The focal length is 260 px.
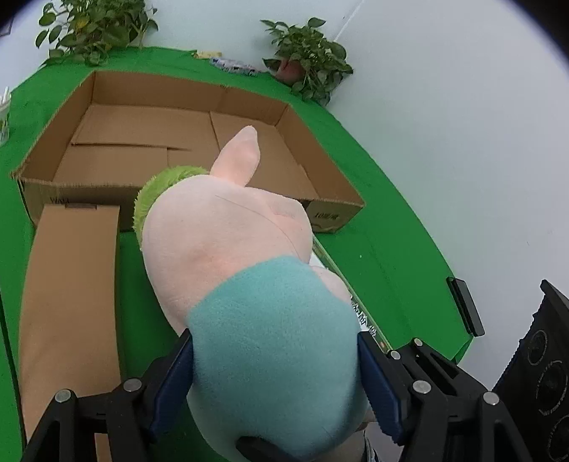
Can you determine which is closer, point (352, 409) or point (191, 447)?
point (352, 409)

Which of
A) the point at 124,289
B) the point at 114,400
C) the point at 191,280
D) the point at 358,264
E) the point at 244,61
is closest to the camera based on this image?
the point at 114,400

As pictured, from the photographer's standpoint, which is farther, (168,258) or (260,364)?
(168,258)

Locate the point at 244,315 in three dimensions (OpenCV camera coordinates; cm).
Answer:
(-1.5, 3.2, 9.4)

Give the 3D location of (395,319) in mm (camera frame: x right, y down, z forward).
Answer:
(159, 121, 330)

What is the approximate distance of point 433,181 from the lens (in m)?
0.67

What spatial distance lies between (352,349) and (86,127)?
0.46 meters

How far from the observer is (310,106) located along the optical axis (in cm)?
98.1

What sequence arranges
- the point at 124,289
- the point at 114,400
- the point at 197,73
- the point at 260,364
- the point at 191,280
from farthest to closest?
the point at 197,73 > the point at 124,289 > the point at 191,280 > the point at 260,364 > the point at 114,400

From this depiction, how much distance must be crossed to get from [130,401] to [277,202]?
4.49 inches

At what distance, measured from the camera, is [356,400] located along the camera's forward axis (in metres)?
0.09

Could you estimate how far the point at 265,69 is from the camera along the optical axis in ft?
3.77

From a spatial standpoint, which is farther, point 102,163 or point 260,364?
point 102,163

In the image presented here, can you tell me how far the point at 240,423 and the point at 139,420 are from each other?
0.144 ft

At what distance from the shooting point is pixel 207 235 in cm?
11.5

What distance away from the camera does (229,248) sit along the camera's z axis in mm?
113

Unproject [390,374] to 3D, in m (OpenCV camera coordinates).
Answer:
(0.038, 0.049, 0.075)

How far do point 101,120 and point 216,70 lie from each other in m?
0.62

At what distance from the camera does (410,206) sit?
28.42 inches

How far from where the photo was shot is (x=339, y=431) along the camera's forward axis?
0.08m

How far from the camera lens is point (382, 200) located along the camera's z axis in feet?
2.02

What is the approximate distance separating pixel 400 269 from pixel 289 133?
33.1cm

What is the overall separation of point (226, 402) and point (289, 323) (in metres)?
0.04
